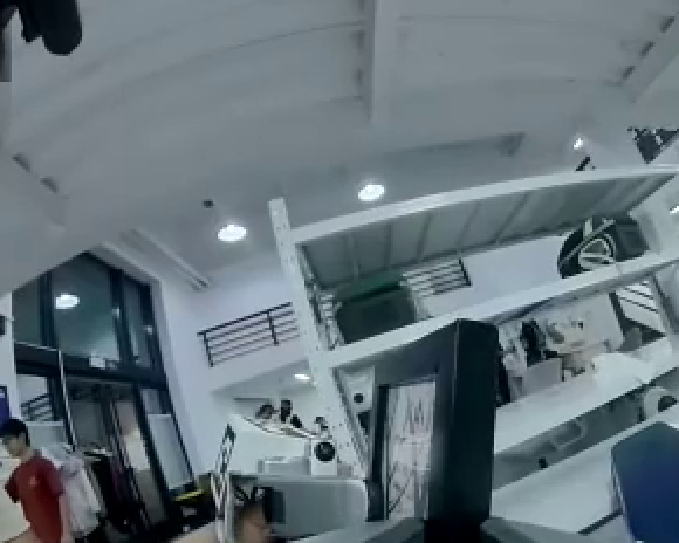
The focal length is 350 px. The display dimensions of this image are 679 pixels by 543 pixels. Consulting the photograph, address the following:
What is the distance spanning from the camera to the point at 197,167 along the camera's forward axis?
217.6 cm

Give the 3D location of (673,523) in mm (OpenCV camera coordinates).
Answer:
(1070, 822, 624)

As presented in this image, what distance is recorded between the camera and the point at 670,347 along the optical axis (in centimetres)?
112.9

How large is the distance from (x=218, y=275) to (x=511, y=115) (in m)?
7.392

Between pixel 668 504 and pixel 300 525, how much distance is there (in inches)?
52.89

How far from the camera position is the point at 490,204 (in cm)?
133.3

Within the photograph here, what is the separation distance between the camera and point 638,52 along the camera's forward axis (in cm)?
182.1

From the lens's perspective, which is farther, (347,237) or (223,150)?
(223,150)

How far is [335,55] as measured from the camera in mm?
1824

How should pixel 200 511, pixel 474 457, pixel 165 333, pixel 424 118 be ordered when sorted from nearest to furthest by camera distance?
pixel 474 457 → pixel 424 118 → pixel 200 511 → pixel 165 333

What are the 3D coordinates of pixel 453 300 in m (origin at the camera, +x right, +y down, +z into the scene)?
(2.359, 0.577, 7.195)

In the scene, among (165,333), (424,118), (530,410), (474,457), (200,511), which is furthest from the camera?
(165,333)

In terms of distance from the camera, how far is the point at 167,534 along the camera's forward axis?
4.540 metres

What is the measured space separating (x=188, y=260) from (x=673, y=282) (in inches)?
310.60

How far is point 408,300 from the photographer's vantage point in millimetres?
1237

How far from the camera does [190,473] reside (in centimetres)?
596.7

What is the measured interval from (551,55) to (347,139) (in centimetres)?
141.6

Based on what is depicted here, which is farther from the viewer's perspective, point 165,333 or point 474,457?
point 165,333

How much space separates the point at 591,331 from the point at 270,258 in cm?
663.9

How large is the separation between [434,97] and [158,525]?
247.41 inches

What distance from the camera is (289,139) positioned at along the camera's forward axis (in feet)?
7.074

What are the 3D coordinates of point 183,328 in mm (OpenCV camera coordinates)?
(-3282, 1087, 7497)

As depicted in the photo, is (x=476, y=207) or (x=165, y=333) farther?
(x=165, y=333)
